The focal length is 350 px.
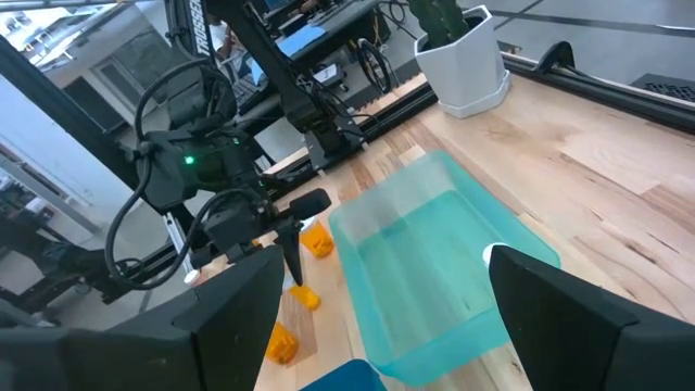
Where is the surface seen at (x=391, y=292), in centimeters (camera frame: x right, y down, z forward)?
(4.9, 11.4, 44.0)

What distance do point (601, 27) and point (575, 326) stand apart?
3.027m

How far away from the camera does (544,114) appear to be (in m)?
0.538

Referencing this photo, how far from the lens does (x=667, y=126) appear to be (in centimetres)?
41.0

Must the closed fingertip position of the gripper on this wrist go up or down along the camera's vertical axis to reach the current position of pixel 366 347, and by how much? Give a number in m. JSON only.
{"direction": "down", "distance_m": 0.119}

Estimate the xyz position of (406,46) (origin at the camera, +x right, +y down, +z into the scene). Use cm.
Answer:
(54.2, -153.1, 350.0)

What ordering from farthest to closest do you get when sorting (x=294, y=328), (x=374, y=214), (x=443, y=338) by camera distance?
(x=374, y=214) → (x=294, y=328) → (x=443, y=338)

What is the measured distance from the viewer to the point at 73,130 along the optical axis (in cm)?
61.4

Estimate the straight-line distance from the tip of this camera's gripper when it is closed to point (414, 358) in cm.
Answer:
23.0

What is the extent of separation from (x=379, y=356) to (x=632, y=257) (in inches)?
10.08

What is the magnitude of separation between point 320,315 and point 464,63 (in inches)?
17.51

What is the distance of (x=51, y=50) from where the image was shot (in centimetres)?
389.1

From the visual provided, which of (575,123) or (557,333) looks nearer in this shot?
(557,333)

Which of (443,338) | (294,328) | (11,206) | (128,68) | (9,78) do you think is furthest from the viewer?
(128,68)

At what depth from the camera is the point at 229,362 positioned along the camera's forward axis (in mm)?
74

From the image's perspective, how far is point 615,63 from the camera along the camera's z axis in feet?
6.579

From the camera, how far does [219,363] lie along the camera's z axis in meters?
0.070

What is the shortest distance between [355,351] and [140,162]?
0.311 meters

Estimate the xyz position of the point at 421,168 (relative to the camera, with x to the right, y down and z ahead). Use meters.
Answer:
(0.099, -0.045, 0.500)

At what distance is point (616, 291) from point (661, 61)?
2199 millimetres

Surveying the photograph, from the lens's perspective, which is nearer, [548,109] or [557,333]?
[557,333]

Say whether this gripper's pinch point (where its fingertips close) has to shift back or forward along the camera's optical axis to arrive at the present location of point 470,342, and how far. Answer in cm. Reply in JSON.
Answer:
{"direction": "forward", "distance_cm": 20.3}

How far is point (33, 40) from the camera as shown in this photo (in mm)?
3807

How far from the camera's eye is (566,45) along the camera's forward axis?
583 mm

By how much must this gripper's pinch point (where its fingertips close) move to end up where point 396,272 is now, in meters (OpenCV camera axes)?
(0.048, 0.074, 0.352)

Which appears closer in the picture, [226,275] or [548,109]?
[226,275]

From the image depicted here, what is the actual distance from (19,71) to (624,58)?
2607 mm
